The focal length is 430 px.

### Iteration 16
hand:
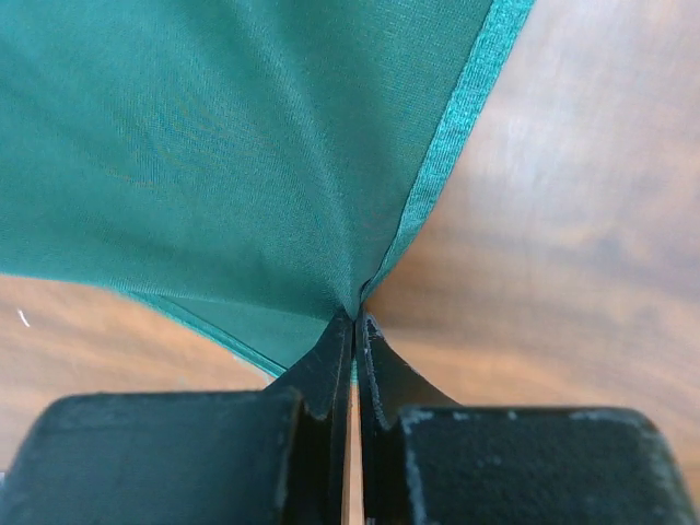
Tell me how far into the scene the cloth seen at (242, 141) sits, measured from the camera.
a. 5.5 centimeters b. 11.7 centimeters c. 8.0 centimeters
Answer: b

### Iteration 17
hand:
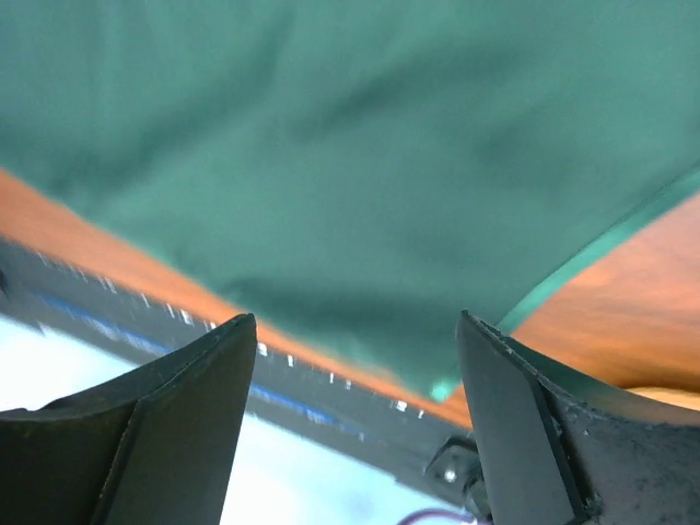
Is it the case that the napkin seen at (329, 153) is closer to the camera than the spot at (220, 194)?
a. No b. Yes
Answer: b
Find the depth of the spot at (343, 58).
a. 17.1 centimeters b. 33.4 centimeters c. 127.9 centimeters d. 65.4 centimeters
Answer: a
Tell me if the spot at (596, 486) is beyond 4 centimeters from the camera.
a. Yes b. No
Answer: a
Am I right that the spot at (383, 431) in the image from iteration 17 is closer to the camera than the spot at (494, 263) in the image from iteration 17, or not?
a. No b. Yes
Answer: a

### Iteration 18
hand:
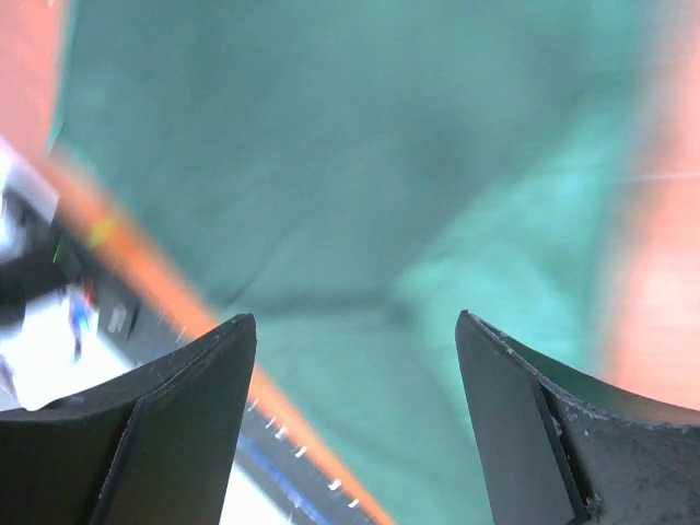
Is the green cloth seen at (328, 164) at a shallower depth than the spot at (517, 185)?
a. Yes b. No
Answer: b
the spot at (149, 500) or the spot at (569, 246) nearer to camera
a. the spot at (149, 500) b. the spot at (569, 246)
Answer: a
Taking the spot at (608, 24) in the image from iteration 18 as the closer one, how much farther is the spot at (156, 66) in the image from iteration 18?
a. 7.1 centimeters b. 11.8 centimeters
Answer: b

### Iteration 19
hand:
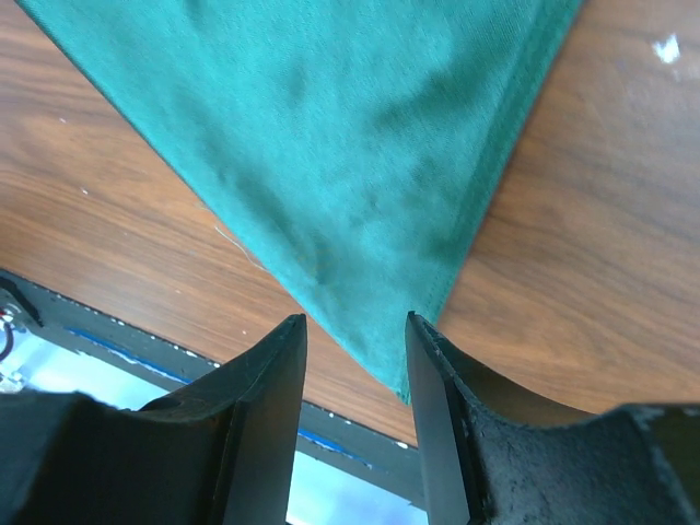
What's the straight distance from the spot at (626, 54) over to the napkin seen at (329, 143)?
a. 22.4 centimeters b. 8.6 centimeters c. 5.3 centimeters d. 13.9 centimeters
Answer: b

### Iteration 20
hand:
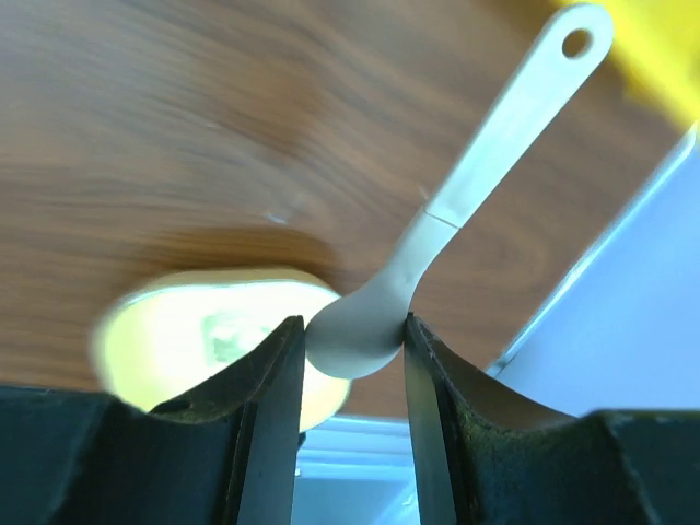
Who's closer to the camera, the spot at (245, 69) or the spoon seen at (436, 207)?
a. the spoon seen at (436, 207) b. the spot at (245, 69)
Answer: a
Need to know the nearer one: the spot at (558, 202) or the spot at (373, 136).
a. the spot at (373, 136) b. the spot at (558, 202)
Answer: a
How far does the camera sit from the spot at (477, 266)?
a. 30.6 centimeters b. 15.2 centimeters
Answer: a
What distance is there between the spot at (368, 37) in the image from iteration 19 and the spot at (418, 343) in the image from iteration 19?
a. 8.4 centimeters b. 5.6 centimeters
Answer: a
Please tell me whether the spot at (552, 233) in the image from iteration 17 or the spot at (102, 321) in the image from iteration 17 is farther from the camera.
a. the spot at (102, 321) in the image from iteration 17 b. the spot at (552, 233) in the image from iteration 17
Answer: a

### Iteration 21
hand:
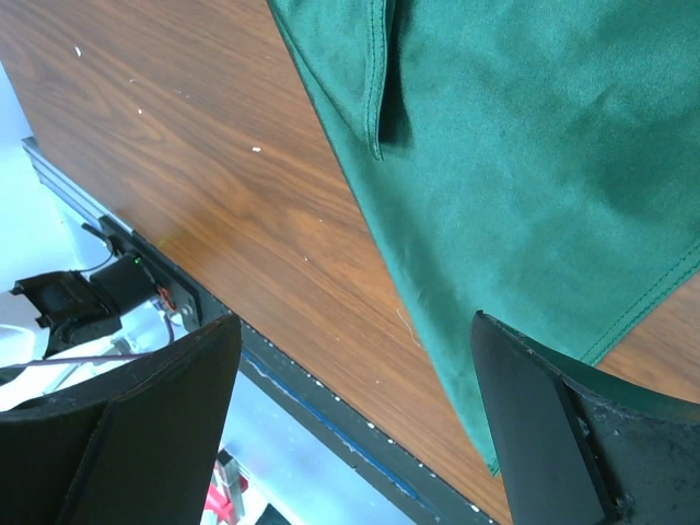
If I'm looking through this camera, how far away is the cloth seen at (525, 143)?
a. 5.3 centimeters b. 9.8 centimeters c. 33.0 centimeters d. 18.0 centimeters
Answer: d
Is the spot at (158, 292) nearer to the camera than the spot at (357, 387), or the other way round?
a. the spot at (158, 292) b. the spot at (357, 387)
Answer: b
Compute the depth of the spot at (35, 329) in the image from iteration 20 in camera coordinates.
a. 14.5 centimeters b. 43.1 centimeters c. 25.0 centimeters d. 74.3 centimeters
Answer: c
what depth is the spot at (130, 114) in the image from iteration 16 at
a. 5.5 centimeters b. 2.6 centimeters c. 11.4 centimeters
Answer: c
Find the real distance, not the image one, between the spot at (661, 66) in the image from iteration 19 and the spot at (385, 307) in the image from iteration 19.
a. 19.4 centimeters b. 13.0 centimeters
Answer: b
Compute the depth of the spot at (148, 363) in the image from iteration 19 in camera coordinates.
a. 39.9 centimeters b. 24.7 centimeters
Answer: a
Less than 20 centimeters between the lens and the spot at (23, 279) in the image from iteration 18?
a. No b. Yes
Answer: a
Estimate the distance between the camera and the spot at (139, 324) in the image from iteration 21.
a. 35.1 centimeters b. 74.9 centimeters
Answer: b
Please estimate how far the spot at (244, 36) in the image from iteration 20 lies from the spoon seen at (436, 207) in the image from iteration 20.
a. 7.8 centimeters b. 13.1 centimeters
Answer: b
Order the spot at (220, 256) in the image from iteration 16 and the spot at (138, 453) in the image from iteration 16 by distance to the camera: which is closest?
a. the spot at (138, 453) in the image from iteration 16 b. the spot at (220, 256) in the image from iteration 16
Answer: a
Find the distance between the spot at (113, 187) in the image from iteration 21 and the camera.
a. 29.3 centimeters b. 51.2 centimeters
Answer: b
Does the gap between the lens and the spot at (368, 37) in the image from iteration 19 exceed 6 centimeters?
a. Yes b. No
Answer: a
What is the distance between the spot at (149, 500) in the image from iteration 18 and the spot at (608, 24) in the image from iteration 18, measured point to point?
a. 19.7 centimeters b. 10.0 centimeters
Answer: a
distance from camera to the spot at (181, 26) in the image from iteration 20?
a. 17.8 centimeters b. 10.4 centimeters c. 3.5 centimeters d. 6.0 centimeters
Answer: a
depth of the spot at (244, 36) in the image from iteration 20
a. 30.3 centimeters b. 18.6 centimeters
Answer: b
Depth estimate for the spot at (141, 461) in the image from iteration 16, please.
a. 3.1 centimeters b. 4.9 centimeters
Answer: a
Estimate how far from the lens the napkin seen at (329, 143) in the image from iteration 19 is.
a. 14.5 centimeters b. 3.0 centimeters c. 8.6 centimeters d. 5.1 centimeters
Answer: a
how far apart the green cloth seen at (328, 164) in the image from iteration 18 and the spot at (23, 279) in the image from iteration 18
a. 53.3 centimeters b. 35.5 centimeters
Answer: b
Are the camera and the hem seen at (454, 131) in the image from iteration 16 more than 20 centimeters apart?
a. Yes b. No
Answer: b
